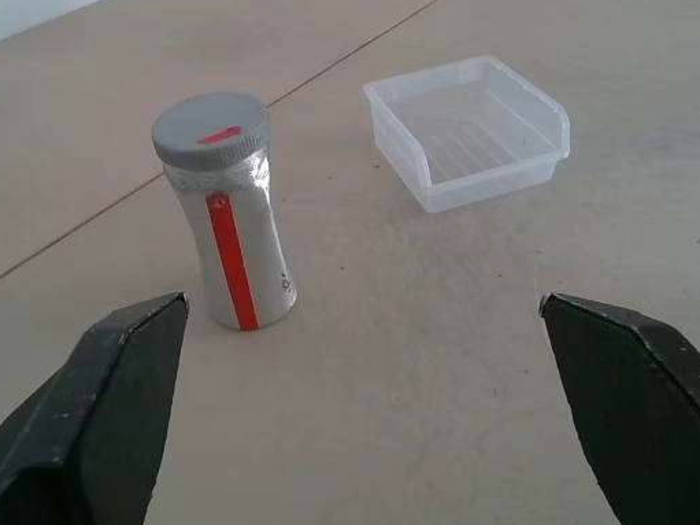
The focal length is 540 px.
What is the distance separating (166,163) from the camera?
0.216m

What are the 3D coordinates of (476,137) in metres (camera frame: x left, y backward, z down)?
(-0.086, -0.380, -0.086)

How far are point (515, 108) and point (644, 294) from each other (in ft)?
0.482

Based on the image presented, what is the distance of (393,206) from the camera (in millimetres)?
331

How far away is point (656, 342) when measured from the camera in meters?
0.077

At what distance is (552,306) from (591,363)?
0.016 meters

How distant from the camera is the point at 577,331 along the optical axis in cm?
9.4

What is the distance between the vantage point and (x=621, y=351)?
8.1 cm

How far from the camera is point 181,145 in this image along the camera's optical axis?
21.0cm

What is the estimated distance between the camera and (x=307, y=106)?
0.421 meters

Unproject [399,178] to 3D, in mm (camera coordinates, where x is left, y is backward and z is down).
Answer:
(-31, -353, -54)

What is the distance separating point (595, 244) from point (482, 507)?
0.165 m

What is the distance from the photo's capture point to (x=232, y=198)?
0.733 ft

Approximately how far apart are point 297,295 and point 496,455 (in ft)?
0.410

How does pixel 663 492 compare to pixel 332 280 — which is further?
pixel 332 280

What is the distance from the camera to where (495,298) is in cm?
27.5

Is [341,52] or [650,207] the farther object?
[341,52]

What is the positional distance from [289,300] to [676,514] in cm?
21.6

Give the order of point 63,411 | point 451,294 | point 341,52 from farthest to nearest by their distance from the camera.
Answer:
point 341,52 > point 451,294 > point 63,411

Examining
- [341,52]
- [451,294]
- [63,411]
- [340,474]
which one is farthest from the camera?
[341,52]

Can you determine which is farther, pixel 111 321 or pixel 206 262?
pixel 206 262

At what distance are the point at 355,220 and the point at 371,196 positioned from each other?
0.024 metres

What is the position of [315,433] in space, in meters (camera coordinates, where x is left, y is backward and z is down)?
(0.015, -0.223, 0.072)
